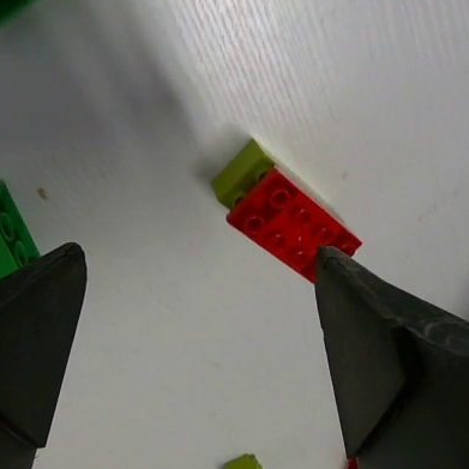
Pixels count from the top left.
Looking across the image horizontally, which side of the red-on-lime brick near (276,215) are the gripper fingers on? Left.
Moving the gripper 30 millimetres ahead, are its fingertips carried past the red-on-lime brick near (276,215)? No.
